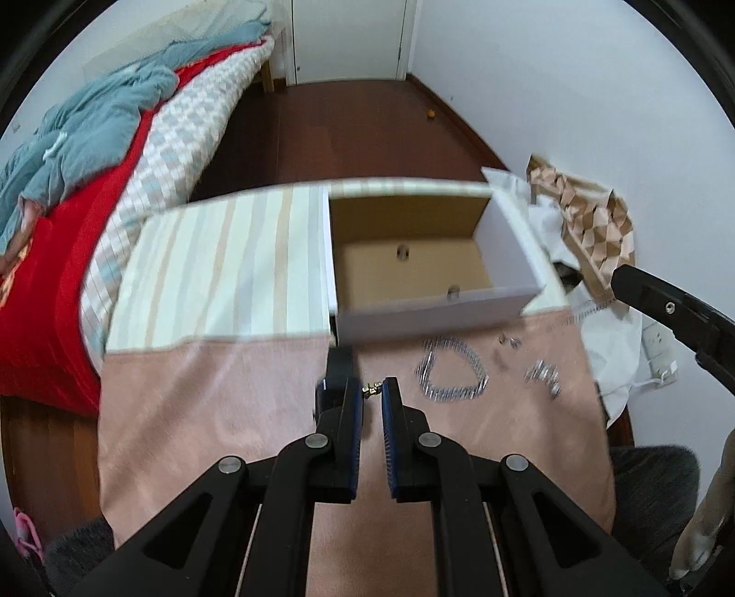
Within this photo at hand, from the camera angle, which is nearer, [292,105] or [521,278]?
[521,278]

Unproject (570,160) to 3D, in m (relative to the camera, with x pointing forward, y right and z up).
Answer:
(0.672, 0.682, 0.513)

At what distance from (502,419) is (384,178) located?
1023mm

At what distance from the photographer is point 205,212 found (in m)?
0.318

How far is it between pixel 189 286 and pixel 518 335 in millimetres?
360

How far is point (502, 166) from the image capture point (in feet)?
3.469

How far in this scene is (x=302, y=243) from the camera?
0.298 metres

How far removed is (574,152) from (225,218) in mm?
1014

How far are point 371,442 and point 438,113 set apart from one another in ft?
6.017

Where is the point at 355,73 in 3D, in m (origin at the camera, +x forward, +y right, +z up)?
(1.594, -0.109, 1.844)

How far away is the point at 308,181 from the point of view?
39.43 inches

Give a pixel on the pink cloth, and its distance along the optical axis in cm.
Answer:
(206, 413), 21.1 cm

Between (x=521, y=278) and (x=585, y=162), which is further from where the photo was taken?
(x=585, y=162)

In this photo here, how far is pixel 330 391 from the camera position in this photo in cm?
18.5

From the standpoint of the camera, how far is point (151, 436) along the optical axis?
0.190 m

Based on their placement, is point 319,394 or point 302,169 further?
point 302,169

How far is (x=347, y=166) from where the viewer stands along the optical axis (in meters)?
1.055

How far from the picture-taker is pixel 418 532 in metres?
0.179
